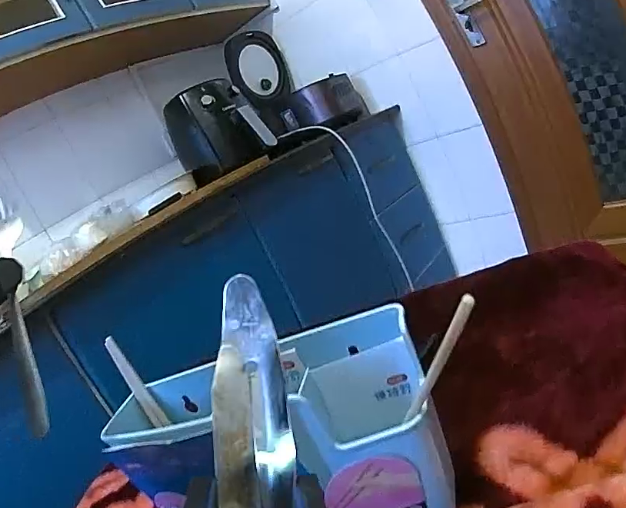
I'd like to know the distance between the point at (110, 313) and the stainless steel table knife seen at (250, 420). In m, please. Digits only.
0.71

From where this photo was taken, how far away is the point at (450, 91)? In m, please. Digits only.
1.39

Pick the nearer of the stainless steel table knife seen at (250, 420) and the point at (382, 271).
stainless steel table knife seen at (250, 420)

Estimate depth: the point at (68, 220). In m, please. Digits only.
1.20

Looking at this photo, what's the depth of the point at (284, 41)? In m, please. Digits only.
1.61

